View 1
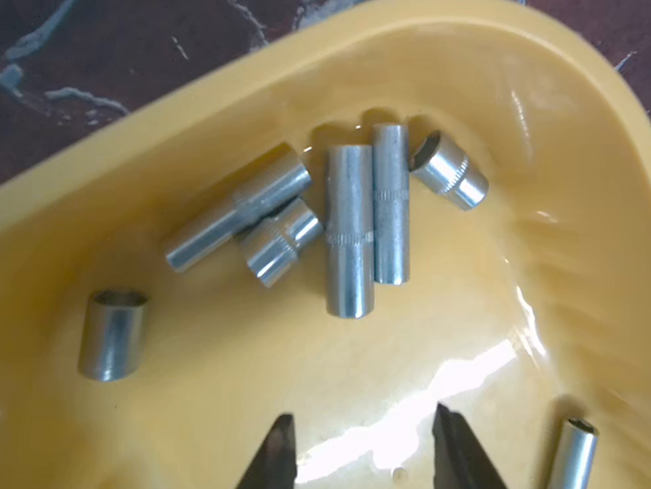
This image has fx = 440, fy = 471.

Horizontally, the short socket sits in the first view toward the right.
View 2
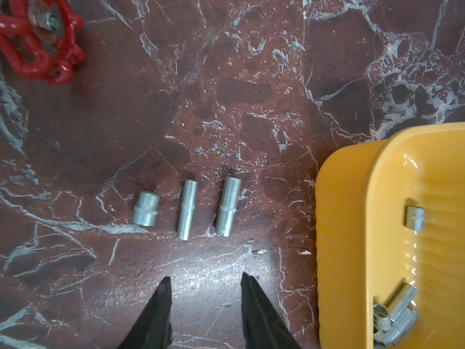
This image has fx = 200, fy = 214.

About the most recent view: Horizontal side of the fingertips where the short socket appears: left
